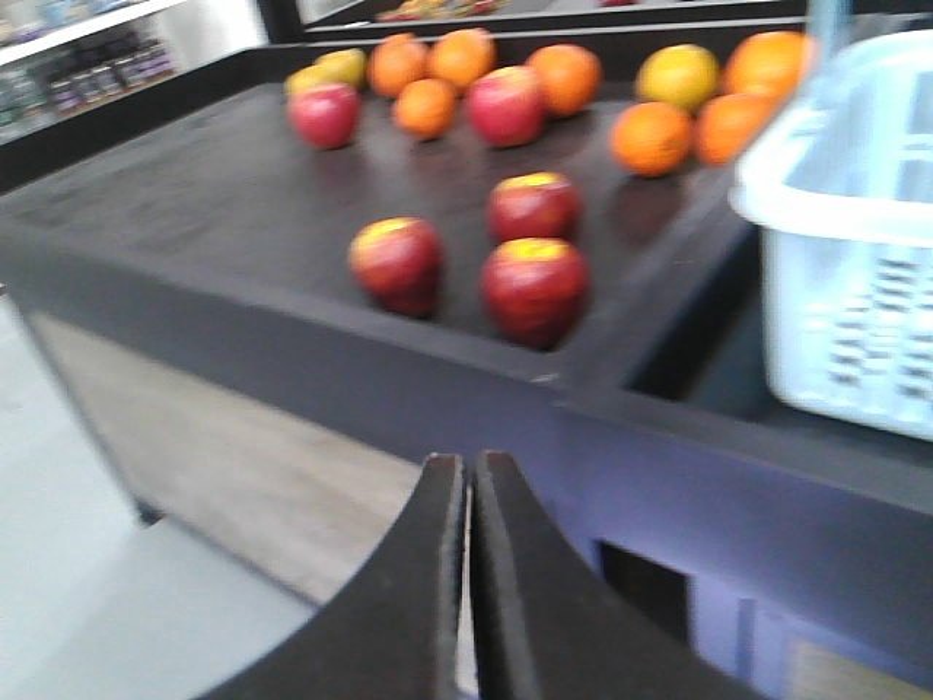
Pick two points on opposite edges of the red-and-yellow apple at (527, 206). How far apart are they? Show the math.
Physical span ~ 8.0 cm
Endpoints: (487, 208), (580, 204)
Span in pixels = sqrt((580 - 487)**2 + (208 - 204)**2) = 93 px
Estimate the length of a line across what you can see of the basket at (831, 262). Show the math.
Physical span ~ 22.2 cm
Endpoints: (831, 61), (831, 414)
Span in pixels = 414 - 61 = 353 px
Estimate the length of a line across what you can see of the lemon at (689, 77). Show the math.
Physical span ~ 8.5 cm
Endpoints: (643, 65), (715, 84)
Span in pixels = sqrt((715 - 643)**2 + (84 - 65)**2) = 74 px
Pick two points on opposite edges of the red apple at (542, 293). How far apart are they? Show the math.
Physical span ~ 7.4 cm
Endpoints: (483, 293), (586, 293)
Span in pixels = 586 - 483 = 103 px
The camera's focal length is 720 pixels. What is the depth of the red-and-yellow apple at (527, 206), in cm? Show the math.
Depth = focal length * physical span / span in pixels = 720 * 8.0 / 93 = 61.9 cm
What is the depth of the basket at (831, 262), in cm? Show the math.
Depth = focal length * physical span / span in pixels = 720 * 22.2 / 353 = 45.3 cm
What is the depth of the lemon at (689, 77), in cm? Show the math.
Depth = focal length * physical span / span in pixels = 720 * 8.5 / 74 = 82.7 cm
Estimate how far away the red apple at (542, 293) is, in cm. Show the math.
Depth = focal length * physical span / span in pixels = 720 * 7.4 / 103 = 51.7 cm
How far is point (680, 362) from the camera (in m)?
0.438
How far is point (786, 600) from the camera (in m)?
0.355
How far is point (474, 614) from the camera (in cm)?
11.6
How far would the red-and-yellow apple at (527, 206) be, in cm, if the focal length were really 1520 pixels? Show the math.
Depth = focal length * physical span / span in pixels = 1520 * 8.0 / 93 = 130.8 cm
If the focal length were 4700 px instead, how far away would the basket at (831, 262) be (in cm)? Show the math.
Depth = focal length * physical span / span in pixels = 4700 * 22.2 / 353 = 295.6 cm
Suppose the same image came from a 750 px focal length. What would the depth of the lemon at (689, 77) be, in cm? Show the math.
Depth = focal length * physical span / span in pixels = 750 * 8.5 / 74 = 86.1 cm
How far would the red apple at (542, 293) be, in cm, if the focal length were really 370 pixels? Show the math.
Depth = focal length * physical span / span in pixels = 370 * 7.4 / 103 = 26.6 cm
